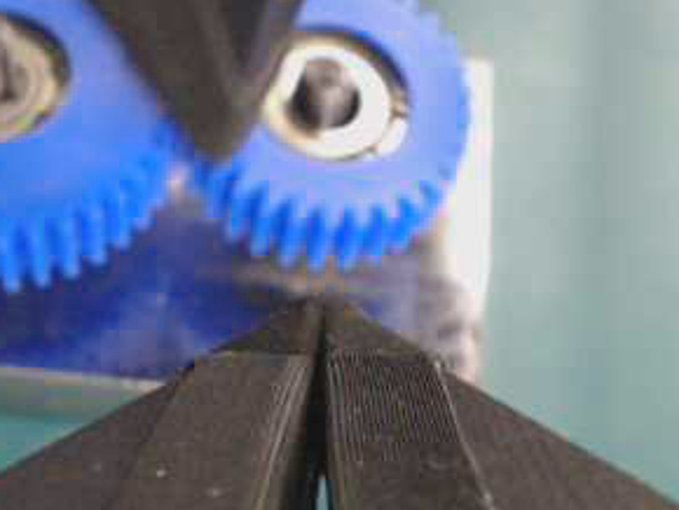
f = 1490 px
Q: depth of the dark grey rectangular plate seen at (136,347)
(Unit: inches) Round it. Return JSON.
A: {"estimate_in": 13}
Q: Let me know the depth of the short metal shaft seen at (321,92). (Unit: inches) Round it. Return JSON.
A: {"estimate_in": 12}
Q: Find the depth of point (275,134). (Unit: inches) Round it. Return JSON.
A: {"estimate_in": 12}
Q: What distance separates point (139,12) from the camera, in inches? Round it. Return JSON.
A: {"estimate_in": 9}
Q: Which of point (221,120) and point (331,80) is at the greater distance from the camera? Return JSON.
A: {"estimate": "point (331,80)"}
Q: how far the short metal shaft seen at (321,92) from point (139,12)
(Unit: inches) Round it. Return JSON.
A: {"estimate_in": 3}
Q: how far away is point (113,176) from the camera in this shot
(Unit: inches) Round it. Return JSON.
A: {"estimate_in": 12}
